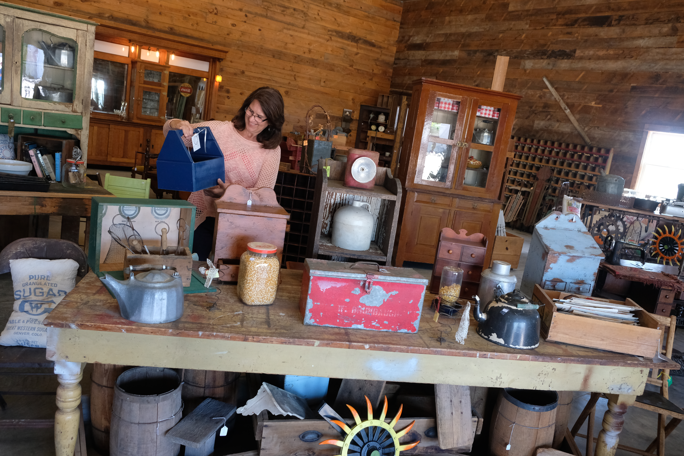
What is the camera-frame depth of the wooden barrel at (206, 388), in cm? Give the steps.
Edges: (181, 392), (236, 392)
Actual span across the line of sight ≈ 23.7 cm
Span in pixels = 236 - 181 = 55 px
Focal length ≈ 480 px
Distance from the camera = focal length × actual span / span in pixels = 480 × 23.7 / 55 = 206.8 cm
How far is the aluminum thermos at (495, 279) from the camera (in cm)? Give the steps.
Edges: (508, 262), (481, 309)
Actual span across the line of sight ≈ 23.6 cm
Span in pixels = √((508 - 481)² + (309 - 262)²) = 54 px
Distance from the camera = focal length × actual span / span in pixels = 480 × 23.6 / 54 = 209.8 cm
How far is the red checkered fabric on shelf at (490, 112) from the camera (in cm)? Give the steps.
Edges: (477, 110), (499, 114)
Actual span across the line of sight ≈ 26.8 cm
Span in pixels = √((499 - 477)² + (114 - 110)²) = 22 px
Distance from the camera = focal length × actual span / span in pixels = 480 × 26.8 / 22 = 584.7 cm
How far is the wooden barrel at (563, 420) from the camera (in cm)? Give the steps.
Edges: (564, 390), (558, 449)
Actual span across the line of sight ≈ 27.5 cm
Span in pixels = √((564 - 558)² + (449 - 390)²) = 59 px
Distance from the camera = focal length × actual span / span in pixels = 480 × 27.5 / 59 = 223.7 cm
